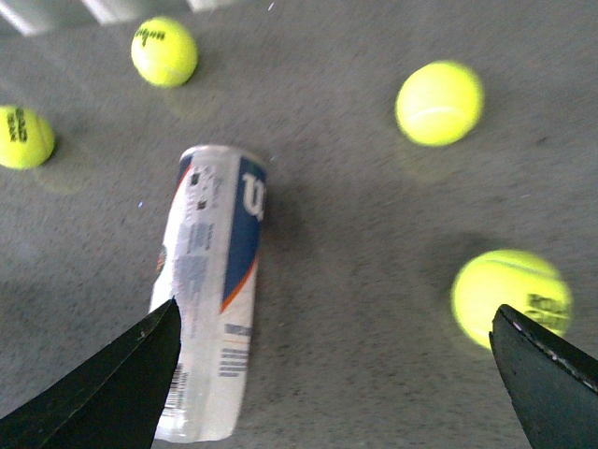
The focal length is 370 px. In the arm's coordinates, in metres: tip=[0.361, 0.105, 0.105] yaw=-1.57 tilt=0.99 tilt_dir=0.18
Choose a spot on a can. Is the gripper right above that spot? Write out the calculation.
Can: pixel (213, 282)
Going straight down, the gripper lands at: (376, 372)
Offset right in the picture ~ -0.105 m
Offset up in the picture ~ 0.055 m
Picture right, in the arm's axes = (cos(yaw), sin(yaw)) = (cos(-1.57), sin(-1.57)) = (0.001, -1.000)
Picture up, in the arm's axes = (-sin(yaw), cos(yaw)) = (1.000, 0.001)
Move = offset right * picture right + offset up * picture up = -0.105 * (0.001, -1.000) + 0.055 * (1.000, 0.001) = (0.055, 0.105) m
Goal = tip + move = (0.361, 0.105) + (0.055, 0.105) = (0.416, 0.210) m
Distance to move = sqrt(0.055**2 + 0.105**2) = 0.119 m
Lined up (within 0.02 m)? 0.119 >= 0.02, so no
